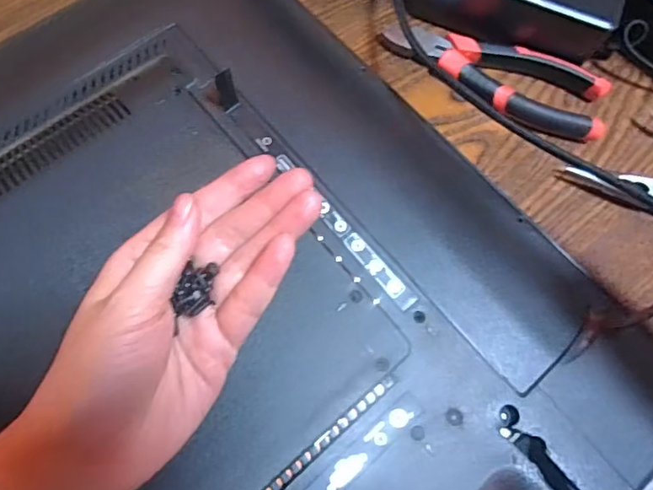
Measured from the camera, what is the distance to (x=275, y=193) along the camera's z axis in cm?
21.1

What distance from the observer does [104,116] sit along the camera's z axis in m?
0.267

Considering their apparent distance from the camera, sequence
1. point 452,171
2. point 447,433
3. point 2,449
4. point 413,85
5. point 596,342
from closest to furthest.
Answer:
1. point 2,449
2. point 447,433
3. point 596,342
4. point 452,171
5. point 413,85

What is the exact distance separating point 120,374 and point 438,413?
15.6 centimetres

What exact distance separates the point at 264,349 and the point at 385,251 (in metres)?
0.088

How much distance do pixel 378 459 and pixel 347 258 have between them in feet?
0.315

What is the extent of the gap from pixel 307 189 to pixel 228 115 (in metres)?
0.109

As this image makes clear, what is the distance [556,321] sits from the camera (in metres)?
0.303

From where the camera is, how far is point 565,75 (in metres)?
0.386

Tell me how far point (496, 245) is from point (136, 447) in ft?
0.713

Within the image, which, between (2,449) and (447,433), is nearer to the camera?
(2,449)

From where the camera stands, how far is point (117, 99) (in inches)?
10.75

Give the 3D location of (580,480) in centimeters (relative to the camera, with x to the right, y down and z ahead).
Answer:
(11.5, 10.7, 27.3)

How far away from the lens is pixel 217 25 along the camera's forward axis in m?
0.322

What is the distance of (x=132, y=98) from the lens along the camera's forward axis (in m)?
0.273

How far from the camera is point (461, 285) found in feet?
0.966

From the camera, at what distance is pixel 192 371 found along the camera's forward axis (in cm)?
21.3

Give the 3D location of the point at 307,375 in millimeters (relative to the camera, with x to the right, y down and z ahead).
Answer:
(-10, 58, 245)

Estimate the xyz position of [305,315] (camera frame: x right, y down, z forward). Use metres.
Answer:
(-0.011, 0.032, 0.253)

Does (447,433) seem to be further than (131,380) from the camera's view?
Yes

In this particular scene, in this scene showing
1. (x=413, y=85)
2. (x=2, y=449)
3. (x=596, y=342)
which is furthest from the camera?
(x=413, y=85)

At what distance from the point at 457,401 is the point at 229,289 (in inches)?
5.14

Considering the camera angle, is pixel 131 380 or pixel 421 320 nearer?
pixel 131 380
